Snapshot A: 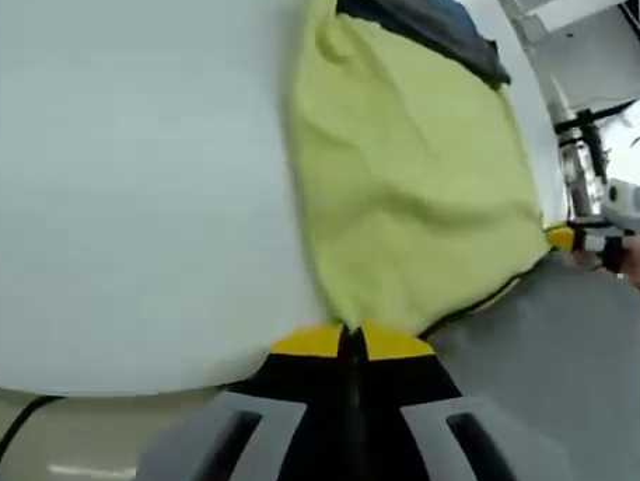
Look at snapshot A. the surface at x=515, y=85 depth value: 41.4 cm
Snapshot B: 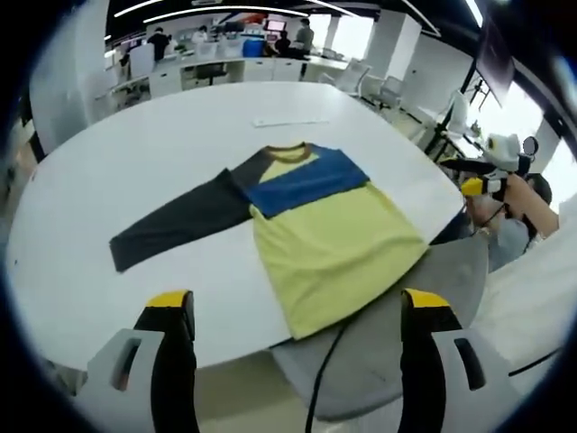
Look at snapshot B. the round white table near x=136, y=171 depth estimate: 38.1 cm
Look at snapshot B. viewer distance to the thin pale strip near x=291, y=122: 64.4 cm
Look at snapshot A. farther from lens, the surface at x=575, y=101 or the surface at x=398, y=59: the surface at x=575, y=101
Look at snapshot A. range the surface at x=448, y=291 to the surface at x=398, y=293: 4.9 cm
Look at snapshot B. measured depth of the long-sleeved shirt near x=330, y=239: 36.2 cm
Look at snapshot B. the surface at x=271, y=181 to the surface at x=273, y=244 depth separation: 9.5 cm
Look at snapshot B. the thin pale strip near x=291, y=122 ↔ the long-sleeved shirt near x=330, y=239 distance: 48.0 cm
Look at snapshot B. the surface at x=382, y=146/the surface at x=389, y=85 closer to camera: the surface at x=382, y=146
